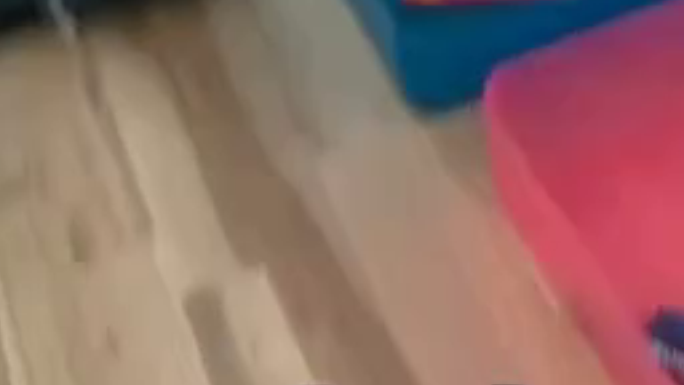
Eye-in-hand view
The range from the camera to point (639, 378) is 0.35 m.
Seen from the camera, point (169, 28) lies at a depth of 0.53 m.
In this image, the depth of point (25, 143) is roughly 0.49 m.
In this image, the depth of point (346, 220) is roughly 0.44 m.
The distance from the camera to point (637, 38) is 0.42 m.
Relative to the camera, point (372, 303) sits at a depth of 0.41 m.
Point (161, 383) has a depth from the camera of 0.39 m.
